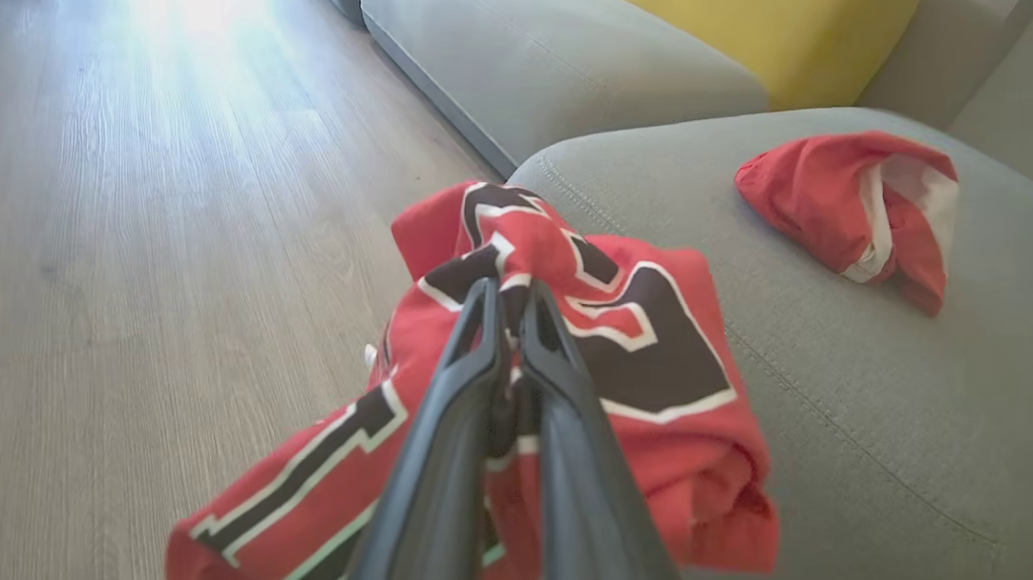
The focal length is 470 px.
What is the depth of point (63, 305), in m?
0.599
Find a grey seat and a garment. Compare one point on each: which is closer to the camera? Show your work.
Grey seat: at (914, 406), depth ≈ 31.7 cm
Garment: at (854, 192), depth ≈ 38.0 cm
Depths: 31.7 < 38.0
Answer: grey seat
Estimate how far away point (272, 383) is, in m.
0.585
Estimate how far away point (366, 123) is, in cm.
112.7
